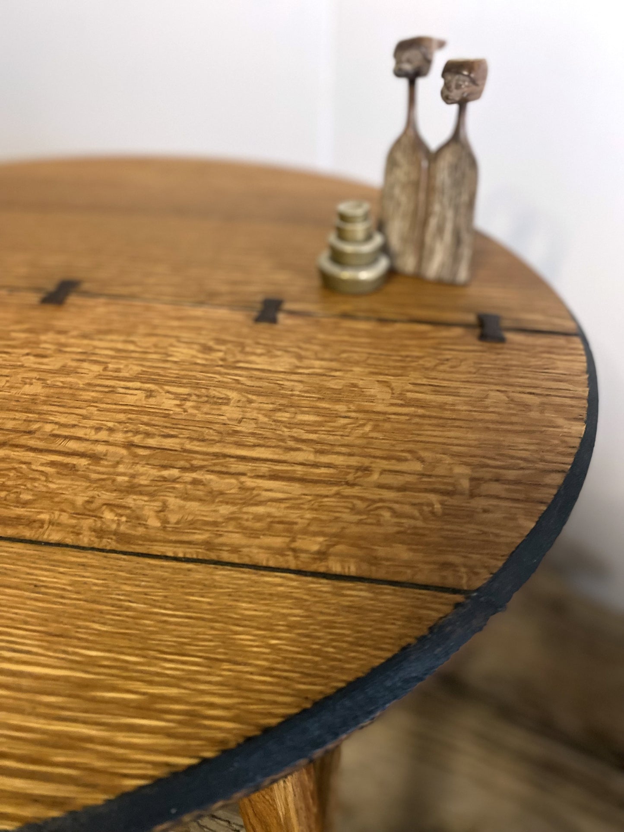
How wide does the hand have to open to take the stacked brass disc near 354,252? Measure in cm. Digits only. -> 5.4
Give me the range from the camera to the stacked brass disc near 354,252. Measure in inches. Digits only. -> 29.8
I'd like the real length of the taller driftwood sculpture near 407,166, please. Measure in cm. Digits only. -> 19.7
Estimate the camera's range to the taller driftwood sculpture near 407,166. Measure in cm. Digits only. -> 75.0
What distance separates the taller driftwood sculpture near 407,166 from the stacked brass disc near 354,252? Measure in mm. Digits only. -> 83
